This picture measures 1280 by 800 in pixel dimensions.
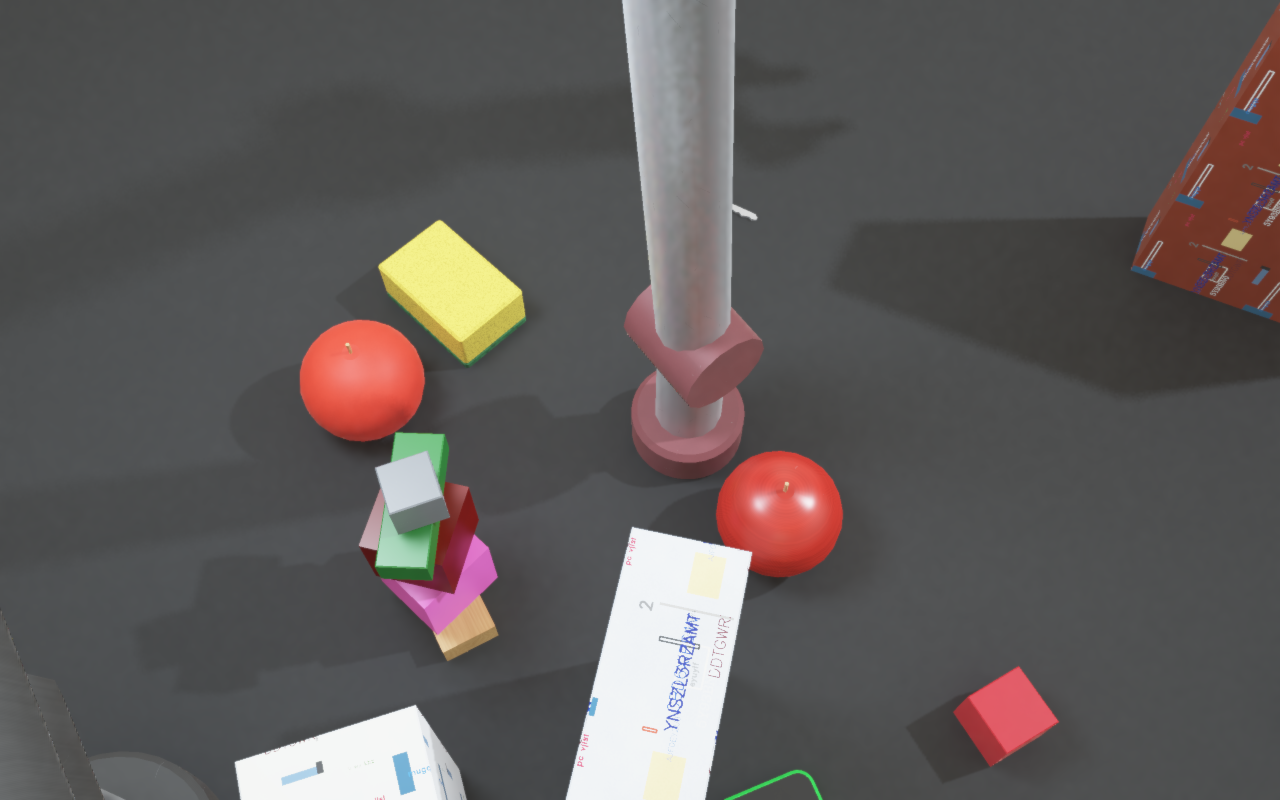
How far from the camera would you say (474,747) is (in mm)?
743

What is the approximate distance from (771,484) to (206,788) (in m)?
0.388

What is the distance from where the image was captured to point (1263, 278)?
0.858m

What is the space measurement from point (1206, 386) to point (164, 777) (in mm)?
745

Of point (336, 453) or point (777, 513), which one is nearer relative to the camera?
point (777, 513)

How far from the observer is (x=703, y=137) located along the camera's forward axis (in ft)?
1.718

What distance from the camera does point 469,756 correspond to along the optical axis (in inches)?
29.13

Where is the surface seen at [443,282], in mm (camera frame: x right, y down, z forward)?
(-141, -85, 858)

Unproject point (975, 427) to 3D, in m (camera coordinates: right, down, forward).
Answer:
(0.238, 0.020, 0.847)

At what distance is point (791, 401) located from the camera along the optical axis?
85.7cm

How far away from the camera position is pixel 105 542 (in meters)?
0.807

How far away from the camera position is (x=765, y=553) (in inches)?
29.29

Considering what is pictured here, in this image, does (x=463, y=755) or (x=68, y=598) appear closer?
(x=463, y=755)

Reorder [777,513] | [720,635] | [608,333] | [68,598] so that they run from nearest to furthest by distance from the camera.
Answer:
[720,635] → [777,513] → [68,598] → [608,333]

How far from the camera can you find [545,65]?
3.312 feet

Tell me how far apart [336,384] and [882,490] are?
376 millimetres

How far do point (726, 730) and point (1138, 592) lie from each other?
0.290 m
